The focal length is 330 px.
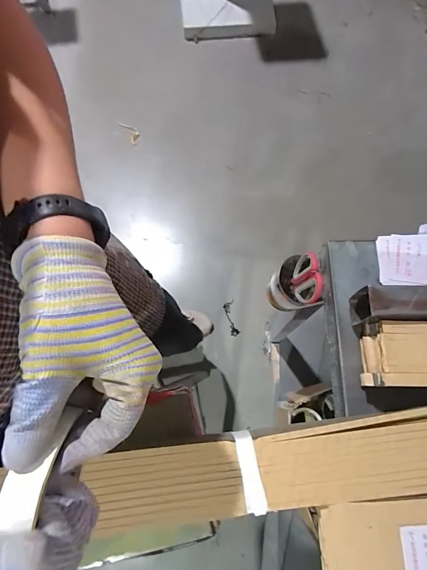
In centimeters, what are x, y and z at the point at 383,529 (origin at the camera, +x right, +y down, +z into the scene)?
(18.5, 26.5, 32.6)

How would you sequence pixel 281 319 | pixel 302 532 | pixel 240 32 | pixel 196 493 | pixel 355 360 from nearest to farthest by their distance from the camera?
pixel 196 493 < pixel 355 360 < pixel 302 532 < pixel 281 319 < pixel 240 32

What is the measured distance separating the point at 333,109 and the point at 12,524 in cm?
177.6

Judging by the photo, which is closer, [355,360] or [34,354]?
[34,354]

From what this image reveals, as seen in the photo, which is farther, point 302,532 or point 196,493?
point 302,532

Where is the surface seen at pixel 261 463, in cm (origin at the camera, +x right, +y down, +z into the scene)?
(5.4, 20.1, 35.2)

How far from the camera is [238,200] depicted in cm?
148.9

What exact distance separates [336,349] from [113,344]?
369 mm

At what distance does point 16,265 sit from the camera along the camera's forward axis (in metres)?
0.203

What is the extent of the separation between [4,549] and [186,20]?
2.278 m

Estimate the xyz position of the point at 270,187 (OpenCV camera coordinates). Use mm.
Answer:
(253, -419, 1476)

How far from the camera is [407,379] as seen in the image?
0.373 m

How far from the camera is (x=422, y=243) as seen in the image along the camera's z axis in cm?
48.6

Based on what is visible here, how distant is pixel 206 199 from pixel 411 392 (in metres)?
1.265

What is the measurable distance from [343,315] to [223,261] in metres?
0.958

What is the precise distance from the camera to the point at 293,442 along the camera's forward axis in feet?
1.174

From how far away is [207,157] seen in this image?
5.279 ft

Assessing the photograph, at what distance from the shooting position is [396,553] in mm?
317

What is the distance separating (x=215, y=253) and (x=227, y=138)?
596 mm

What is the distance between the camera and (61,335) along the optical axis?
184mm

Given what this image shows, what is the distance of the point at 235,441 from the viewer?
362 millimetres

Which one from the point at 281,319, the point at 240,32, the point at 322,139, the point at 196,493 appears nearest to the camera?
the point at 196,493
